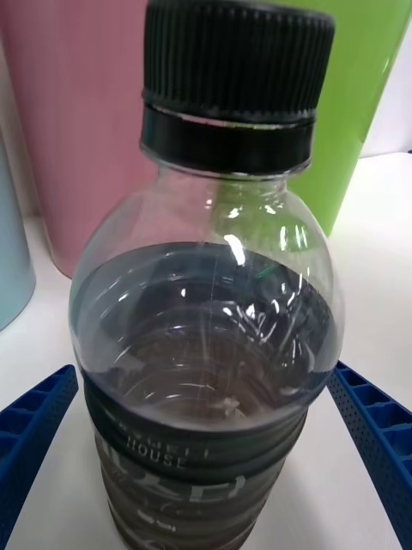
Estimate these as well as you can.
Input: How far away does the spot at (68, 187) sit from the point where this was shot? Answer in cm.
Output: Depth: 22.7cm.
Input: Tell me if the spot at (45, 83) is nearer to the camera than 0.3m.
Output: yes
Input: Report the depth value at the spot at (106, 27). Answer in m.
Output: The depth is 0.168m.
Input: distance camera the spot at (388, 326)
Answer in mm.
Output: 268mm from the camera.
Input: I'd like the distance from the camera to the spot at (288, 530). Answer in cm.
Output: 15.0cm, roughly.
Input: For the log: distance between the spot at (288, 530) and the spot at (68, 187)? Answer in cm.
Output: Around 23.1cm.
